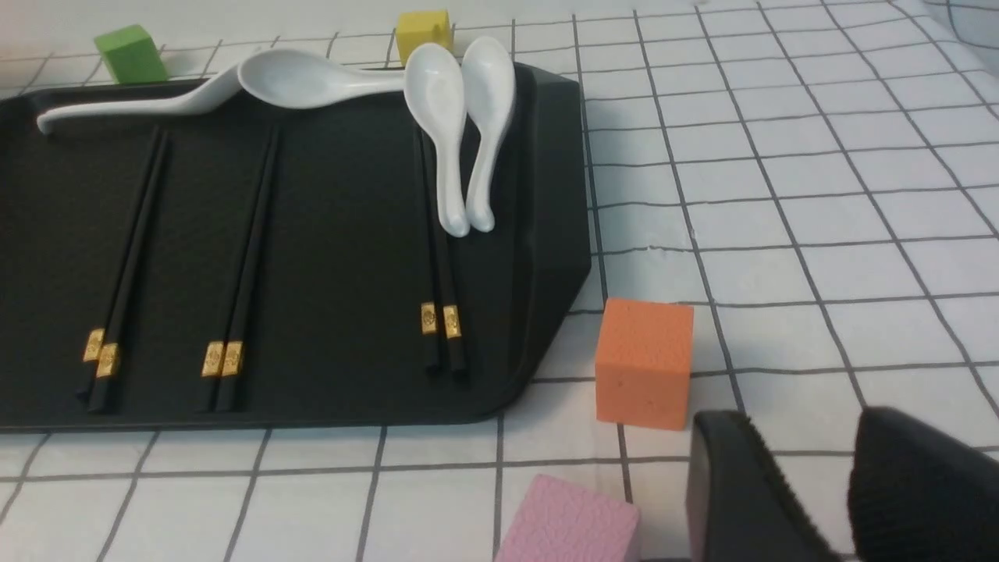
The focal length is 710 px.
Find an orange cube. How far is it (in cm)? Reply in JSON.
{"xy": [644, 362], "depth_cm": 26.0}
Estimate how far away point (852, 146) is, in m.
0.406
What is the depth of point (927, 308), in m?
0.311
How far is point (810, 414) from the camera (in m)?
0.278
